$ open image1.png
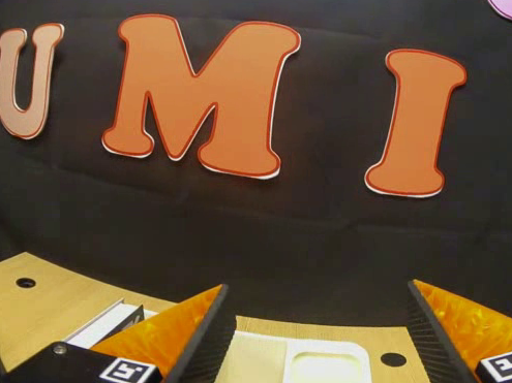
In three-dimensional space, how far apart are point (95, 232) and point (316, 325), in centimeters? 57 cm
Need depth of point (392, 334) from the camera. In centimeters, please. 64 cm
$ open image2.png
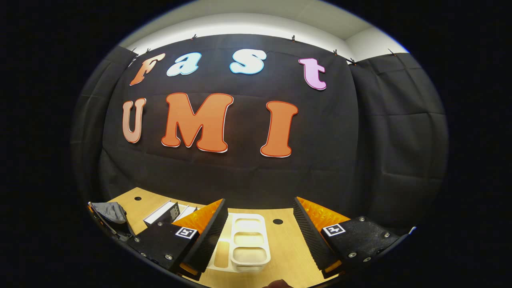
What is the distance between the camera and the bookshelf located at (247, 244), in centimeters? 25 cm
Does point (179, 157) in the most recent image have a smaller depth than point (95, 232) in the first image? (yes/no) Yes
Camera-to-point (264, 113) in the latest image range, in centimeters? 60 cm
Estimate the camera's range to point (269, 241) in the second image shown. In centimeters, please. 39 cm
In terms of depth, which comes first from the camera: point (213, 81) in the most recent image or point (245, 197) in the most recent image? Point (213, 81) in the most recent image
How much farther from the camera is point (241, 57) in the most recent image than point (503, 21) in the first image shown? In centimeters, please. 10 cm
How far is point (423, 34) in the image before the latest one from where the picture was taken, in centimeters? 50 cm
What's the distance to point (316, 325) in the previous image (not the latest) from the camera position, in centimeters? 70 cm
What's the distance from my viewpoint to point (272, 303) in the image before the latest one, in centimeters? 71 cm
